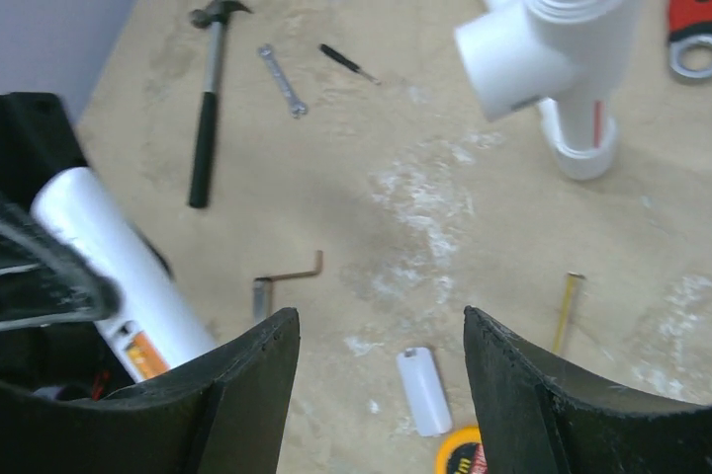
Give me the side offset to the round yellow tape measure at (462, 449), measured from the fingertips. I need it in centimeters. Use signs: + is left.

-5

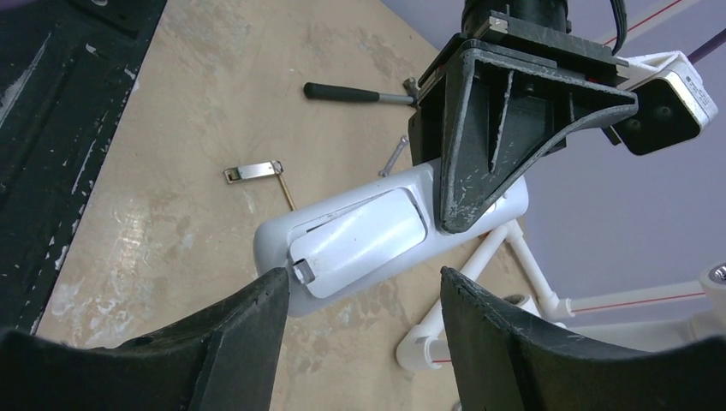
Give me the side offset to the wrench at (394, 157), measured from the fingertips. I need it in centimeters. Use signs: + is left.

-4

